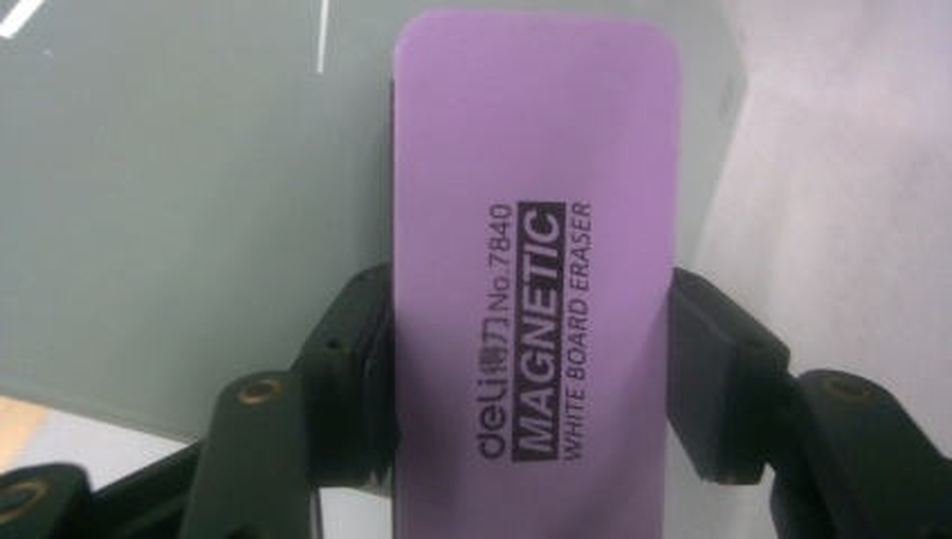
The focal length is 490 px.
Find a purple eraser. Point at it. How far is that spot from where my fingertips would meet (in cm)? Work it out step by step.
Where the fingertips would meet: pixel (520, 297), depth ≈ 11.2 cm
Purple eraser: pixel (539, 95), depth ≈ 8.0 cm
Forward = object depth - fingertip depth = 8.0 - 11.2 = -3.2 cm
Right of the fingertips ≈ 0.0 cm
Down from the fingertips ≈ -3.5 cm
Straight-line distance = sqrt(forward^2 + right^2 + down^2) = sqrt((-3.2)^2 + 0.0^2 + (-3.5)^2) = 4.7 cm
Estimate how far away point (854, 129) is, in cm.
20.0
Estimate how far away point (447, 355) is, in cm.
8.2
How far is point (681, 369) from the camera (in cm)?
8.1
